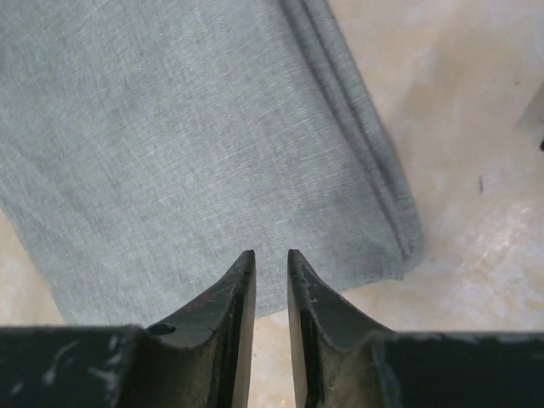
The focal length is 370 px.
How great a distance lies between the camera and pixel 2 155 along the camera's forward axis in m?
0.265

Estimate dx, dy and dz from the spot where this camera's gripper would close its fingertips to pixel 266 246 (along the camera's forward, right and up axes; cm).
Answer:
(5.0, -0.3, -0.1)

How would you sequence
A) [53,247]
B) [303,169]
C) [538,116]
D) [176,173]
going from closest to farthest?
[538,116]
[303,169]
[176,173]
[53,247]

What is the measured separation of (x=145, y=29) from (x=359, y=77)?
118 millimetres

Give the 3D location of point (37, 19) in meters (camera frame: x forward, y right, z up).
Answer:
(0.224, -0.142, 0.111)

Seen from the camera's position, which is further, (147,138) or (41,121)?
(41,121)

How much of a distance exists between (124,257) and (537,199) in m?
0.228

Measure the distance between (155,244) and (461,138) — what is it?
178 millimetres

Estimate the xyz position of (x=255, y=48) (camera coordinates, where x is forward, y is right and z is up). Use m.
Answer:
(0.177, -0.008, 0.075)

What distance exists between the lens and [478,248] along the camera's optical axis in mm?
159

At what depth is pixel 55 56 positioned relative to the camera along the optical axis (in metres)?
0.226

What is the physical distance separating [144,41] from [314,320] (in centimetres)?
18.2

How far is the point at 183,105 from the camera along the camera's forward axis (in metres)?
0.199

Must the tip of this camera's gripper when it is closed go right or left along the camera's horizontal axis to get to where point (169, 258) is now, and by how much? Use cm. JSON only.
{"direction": "left", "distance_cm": 6.3}

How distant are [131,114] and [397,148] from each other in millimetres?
148

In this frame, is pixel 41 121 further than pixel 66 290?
No

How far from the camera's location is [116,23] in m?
0.204

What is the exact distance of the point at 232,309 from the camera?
0.285 ft

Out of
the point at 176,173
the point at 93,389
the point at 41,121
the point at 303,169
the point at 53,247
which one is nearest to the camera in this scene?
the point at 93,389

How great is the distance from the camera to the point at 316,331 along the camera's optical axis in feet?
0.239

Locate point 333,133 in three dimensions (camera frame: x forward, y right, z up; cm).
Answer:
(17.2, 2.9, 3.3)

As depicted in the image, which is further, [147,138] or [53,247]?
[53,247]

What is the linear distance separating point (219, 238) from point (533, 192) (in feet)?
0.500

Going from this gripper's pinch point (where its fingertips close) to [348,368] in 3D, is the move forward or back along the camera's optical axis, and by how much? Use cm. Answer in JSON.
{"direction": "back", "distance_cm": 10.8}

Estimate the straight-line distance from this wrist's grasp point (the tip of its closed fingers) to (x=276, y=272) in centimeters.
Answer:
5.4

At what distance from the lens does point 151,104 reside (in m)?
0.207

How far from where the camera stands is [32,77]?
237 millimetres
